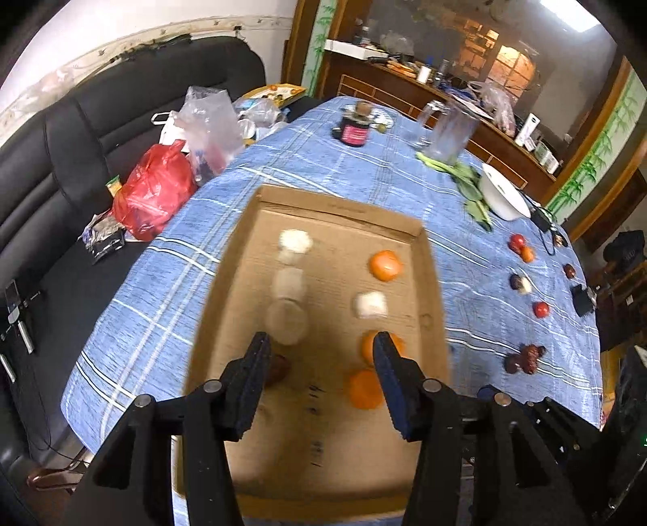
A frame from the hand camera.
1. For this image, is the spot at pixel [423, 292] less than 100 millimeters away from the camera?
No
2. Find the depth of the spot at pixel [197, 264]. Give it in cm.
22.2 centimeters
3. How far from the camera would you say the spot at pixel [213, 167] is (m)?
0.631 meters
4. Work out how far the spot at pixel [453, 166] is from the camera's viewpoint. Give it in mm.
462 millimeters
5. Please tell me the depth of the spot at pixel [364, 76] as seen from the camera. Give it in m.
0.858 meters
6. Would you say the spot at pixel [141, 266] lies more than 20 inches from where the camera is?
No
